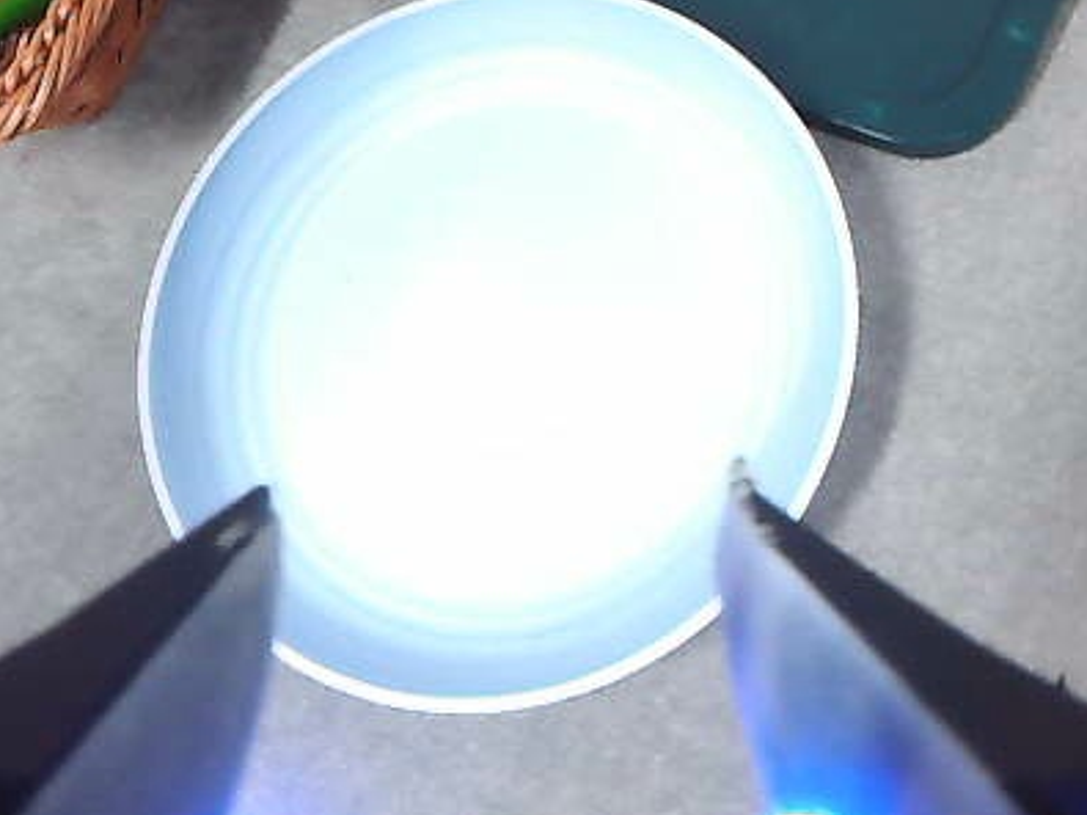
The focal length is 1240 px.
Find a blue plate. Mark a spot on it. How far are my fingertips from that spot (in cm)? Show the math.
Where the fingertips would meet: pixel (499, 519), depth ≈ 13.4 cm
Blue plate: pixel (218, 284), depth ≈ 37.7 cm
Ahead = object depth - fingertip depth = 37.7 - 13.4 = 24.3 cm
Right of the fingertips ≈ -8.6 cm
Down from the fingertips ≈ -2.4 cm
Distance = √(ahead² + right² + down²) = √(24.3² + (-8.6)² + (-2.4)²) = 25.9 cm
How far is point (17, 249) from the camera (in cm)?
41.3
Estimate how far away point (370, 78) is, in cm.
37.3
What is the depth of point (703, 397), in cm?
32.6
